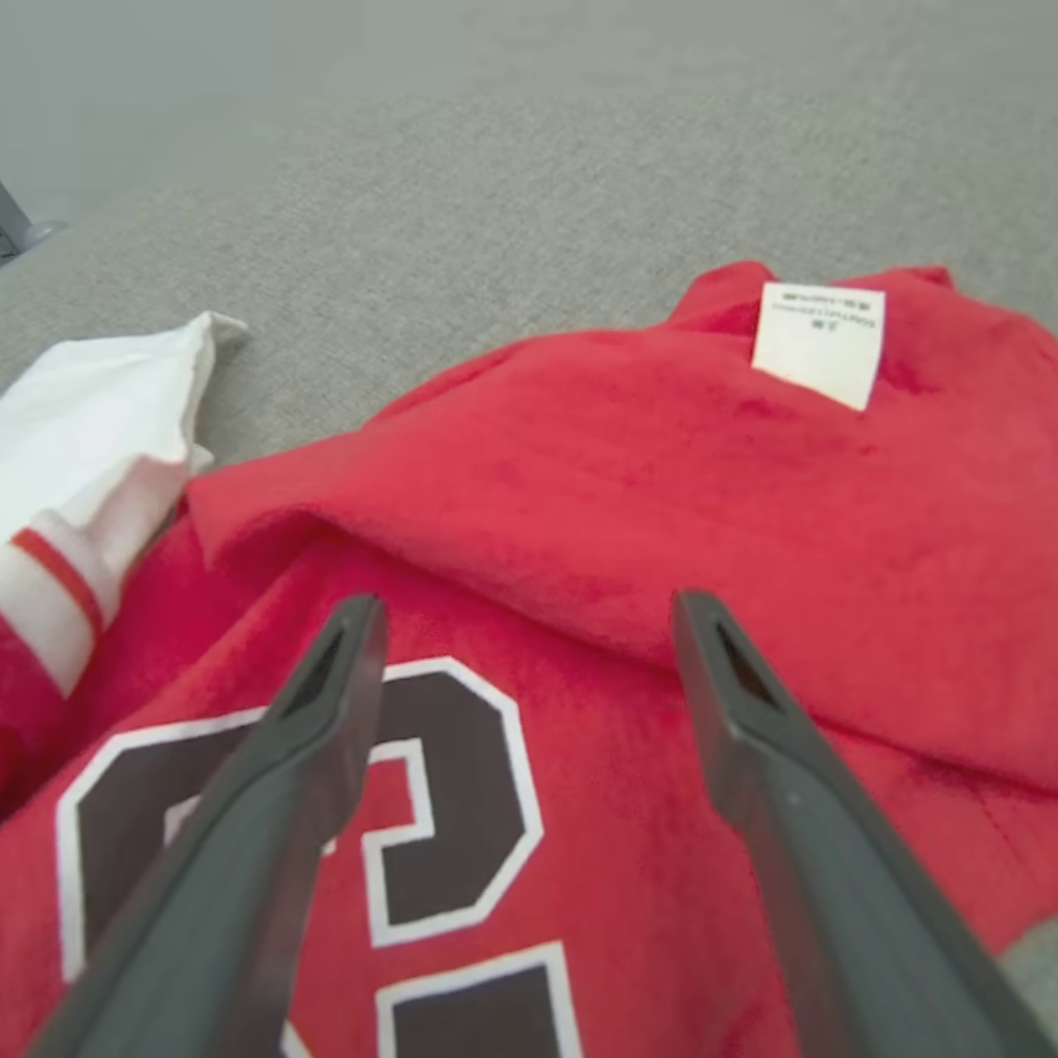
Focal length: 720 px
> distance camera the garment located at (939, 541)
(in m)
approx. 0.130 metres
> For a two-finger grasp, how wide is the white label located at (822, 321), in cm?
approx. 2.6 centimetres
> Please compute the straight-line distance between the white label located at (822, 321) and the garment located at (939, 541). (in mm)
approx. 51 millimetres
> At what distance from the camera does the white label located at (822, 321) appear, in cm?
approx. 14.7 centimetres
